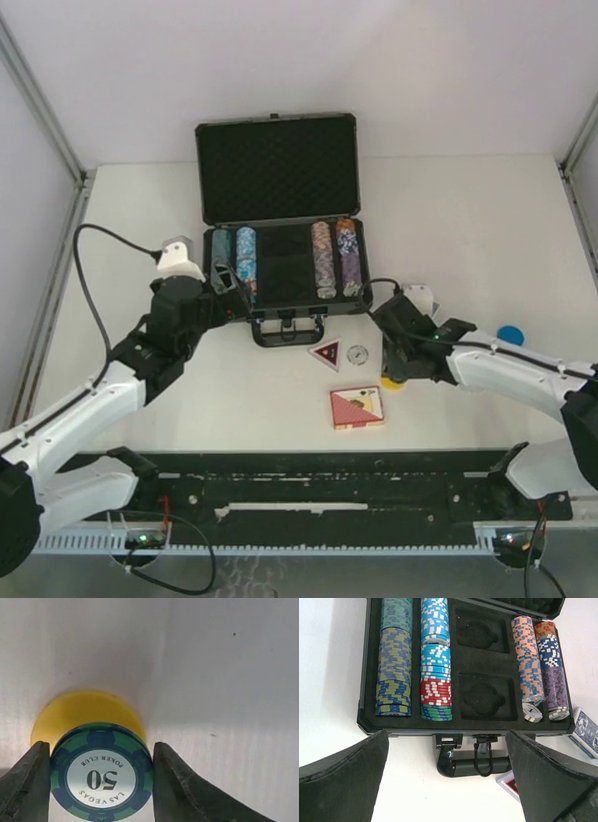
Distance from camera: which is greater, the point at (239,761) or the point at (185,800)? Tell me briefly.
the point at (239,761)

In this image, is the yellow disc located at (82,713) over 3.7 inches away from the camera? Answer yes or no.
yes

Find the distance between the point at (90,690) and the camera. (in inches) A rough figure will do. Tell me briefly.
About 6 inches from the camera.

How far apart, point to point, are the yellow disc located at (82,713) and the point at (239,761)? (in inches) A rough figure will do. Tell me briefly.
Just about 3 inches.

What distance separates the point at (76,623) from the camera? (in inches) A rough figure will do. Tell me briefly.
Approximately 6 inches.

